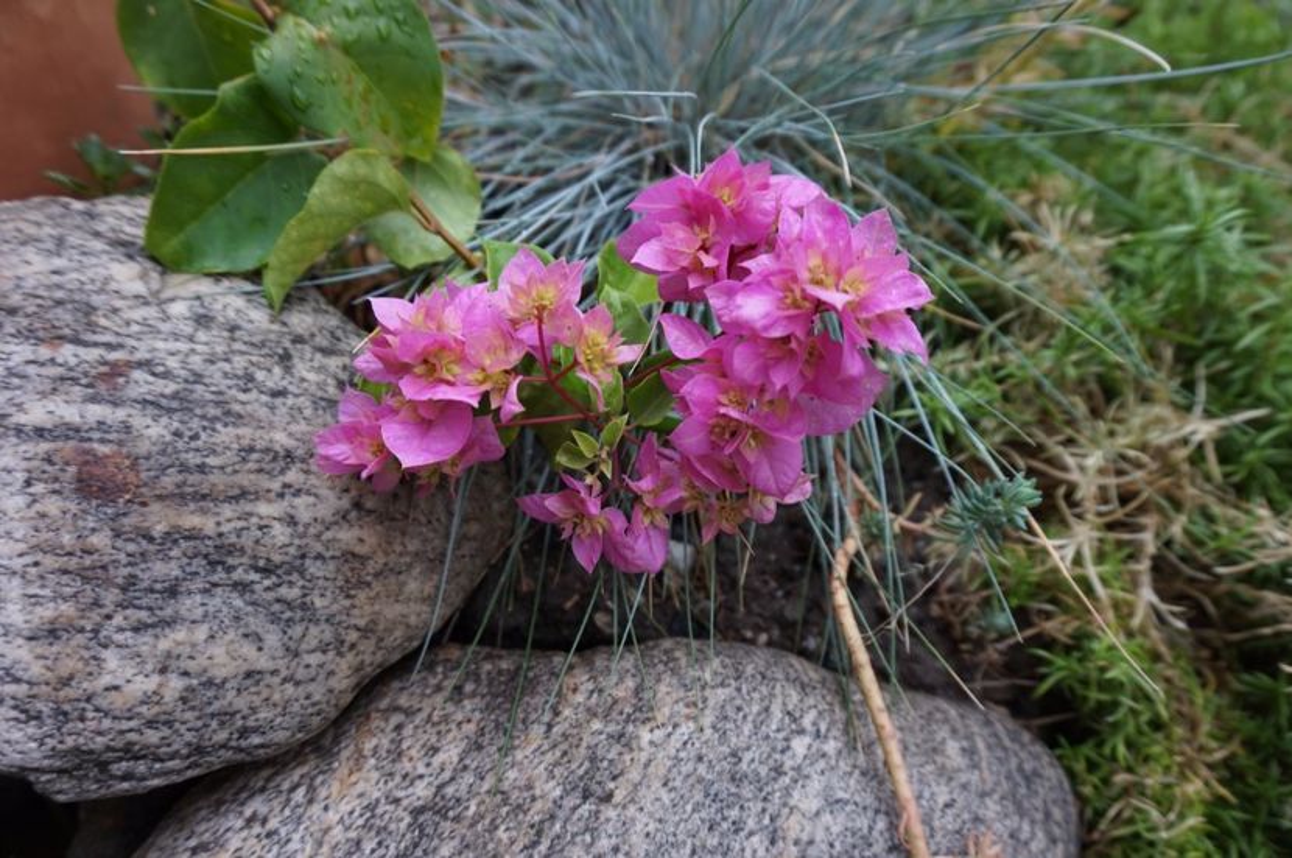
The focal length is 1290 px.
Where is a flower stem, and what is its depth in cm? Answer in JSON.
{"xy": [556, 377], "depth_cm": 39.7}
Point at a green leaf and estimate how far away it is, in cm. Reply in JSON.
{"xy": [229, 186], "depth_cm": 47.8}
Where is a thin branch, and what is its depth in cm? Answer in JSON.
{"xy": [243, 148], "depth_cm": 46.5}
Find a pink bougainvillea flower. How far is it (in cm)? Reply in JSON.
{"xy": [740, 435], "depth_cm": 38.7}
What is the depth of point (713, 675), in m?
0.465
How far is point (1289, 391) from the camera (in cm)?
54.6
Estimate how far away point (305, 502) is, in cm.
43.3
